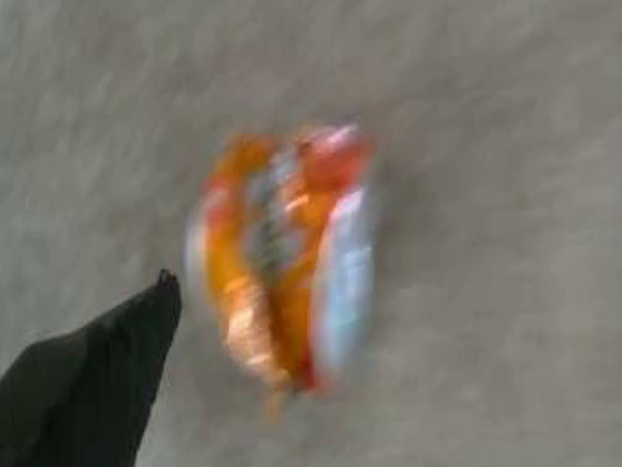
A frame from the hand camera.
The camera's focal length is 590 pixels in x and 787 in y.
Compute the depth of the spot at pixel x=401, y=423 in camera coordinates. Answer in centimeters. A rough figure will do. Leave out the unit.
24
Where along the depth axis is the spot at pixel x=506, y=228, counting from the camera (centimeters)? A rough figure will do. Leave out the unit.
23
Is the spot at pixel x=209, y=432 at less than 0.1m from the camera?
No.
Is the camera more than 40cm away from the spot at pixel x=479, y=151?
No.
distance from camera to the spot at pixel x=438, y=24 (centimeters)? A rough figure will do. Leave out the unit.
25
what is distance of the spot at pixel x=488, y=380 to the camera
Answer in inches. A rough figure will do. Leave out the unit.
9
